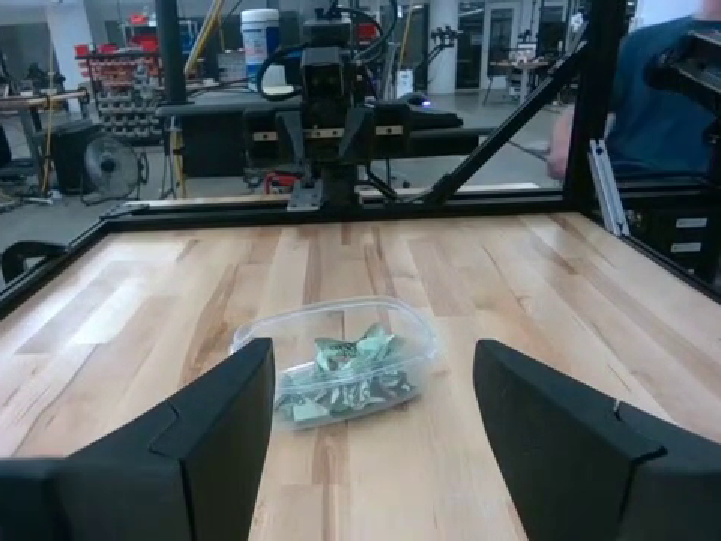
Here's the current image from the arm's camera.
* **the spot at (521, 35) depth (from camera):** 397.5 centimeters
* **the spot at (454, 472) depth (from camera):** 30.8 centimeters
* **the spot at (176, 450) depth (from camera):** 5.9 centimeters
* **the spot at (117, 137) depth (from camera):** 321.1 centimeters
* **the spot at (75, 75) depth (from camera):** 350.4 centimeters
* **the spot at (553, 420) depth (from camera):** 7.7 centimeters
